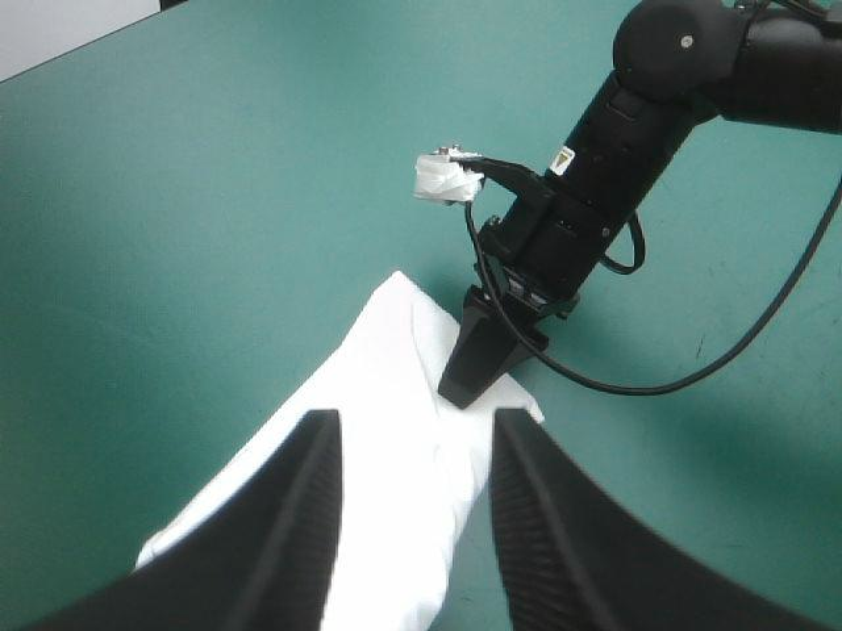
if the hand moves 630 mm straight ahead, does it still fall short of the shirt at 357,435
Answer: no
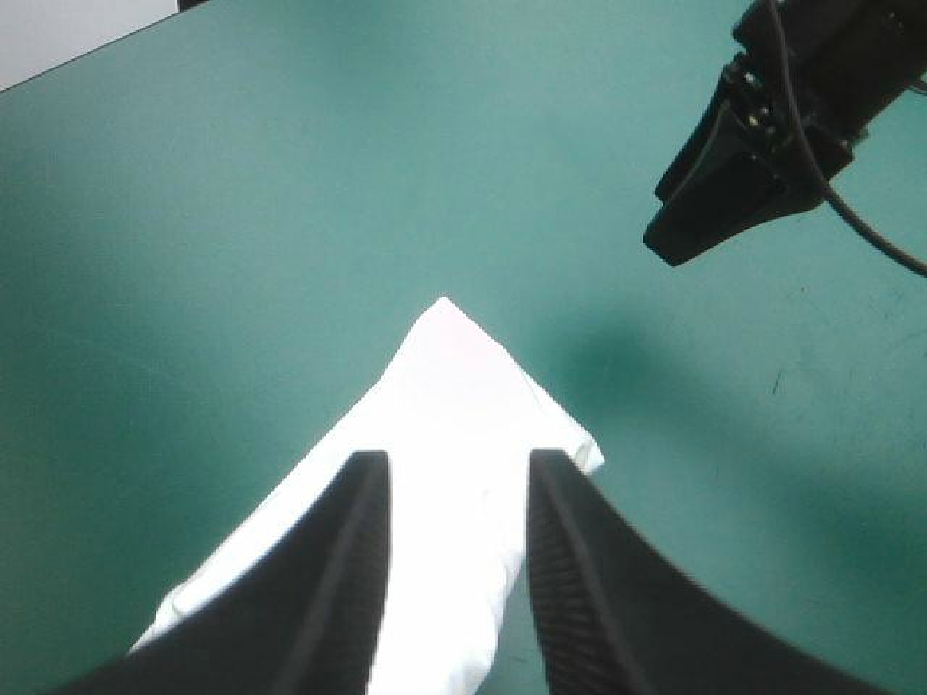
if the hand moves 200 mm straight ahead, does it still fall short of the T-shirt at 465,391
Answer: yes
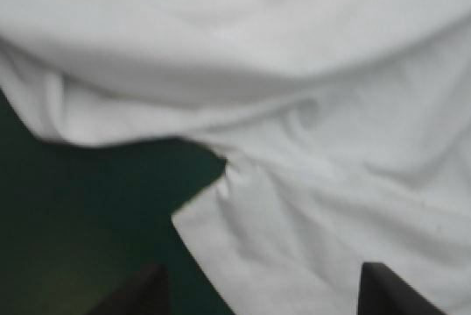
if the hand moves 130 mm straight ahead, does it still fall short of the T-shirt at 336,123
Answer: yes
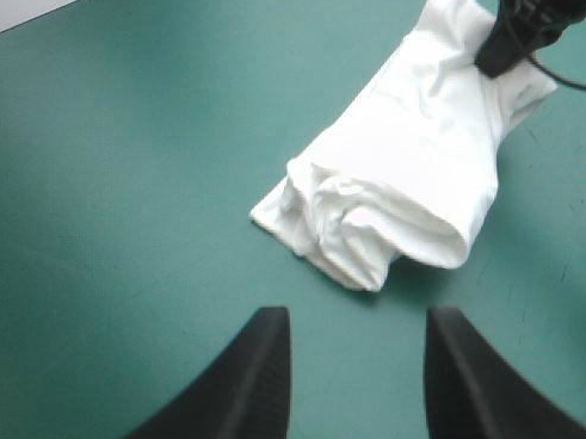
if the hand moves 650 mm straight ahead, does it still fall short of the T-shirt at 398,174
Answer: no
